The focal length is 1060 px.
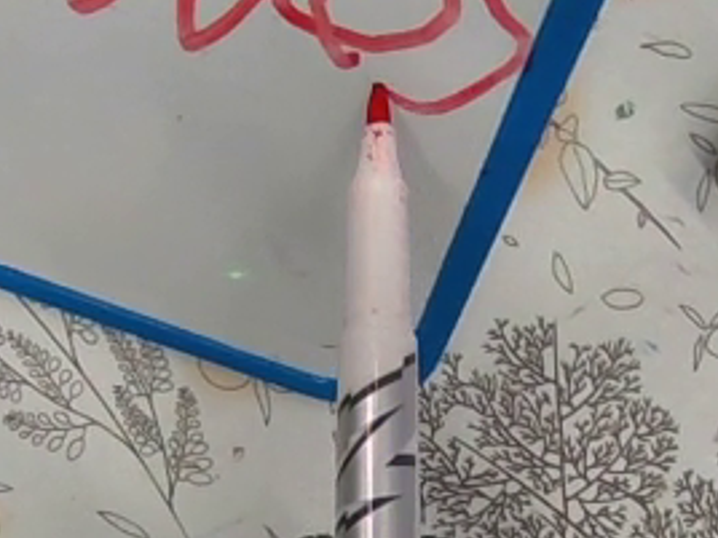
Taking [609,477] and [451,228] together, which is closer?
[451,228]

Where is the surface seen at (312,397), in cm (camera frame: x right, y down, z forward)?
(-0.9, 2.5, 19.9)

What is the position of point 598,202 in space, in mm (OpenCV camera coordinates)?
(44, -12, 195)

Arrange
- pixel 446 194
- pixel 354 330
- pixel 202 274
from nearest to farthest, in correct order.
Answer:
pixel 354 330 < pixel 446 194 < pixel 202 274

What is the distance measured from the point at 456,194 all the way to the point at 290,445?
66 millimetres

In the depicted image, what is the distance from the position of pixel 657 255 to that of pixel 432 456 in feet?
0.183

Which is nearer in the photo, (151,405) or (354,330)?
(354,330)

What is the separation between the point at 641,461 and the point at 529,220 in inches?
1.97

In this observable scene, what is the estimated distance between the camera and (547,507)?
0.642 feet

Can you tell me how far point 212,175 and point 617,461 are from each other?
3.58 inches

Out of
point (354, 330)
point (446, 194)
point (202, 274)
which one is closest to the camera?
point (354, 330)

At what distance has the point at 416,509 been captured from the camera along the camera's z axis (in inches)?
4.77

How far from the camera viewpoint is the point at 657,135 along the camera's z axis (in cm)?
19.4

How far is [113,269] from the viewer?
191 mm

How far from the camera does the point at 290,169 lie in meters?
0.167

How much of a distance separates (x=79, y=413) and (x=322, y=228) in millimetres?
66

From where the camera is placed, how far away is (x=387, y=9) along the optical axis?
0.481 feet

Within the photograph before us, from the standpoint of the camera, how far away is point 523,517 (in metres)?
0.196

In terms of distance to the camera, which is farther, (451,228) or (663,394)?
(663,394)

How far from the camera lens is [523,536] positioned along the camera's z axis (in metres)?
0.196

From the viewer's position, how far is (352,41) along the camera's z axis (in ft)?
0.493

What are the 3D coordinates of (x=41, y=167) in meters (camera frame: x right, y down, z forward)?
(-0.052, -0.016, 0.180)
